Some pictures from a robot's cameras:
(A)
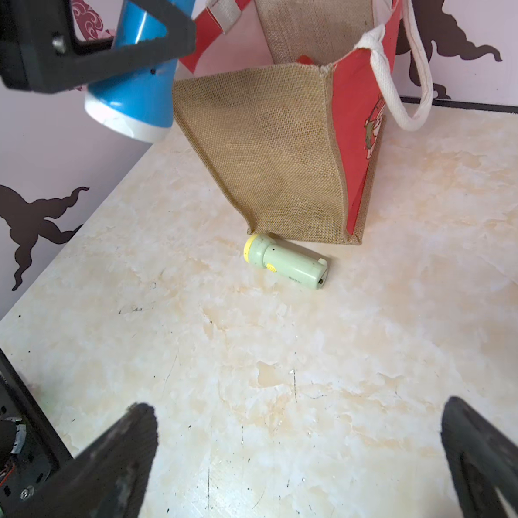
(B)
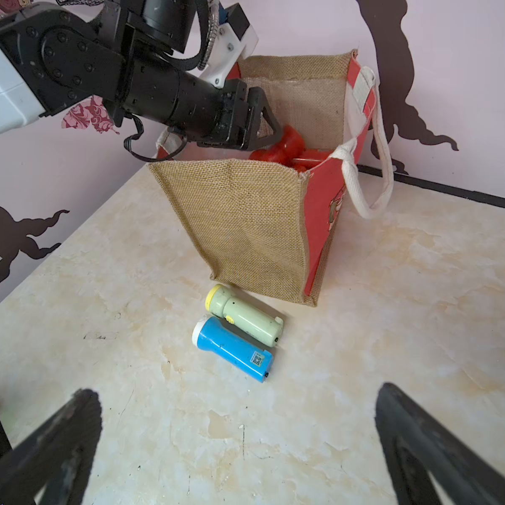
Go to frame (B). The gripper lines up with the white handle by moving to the right.
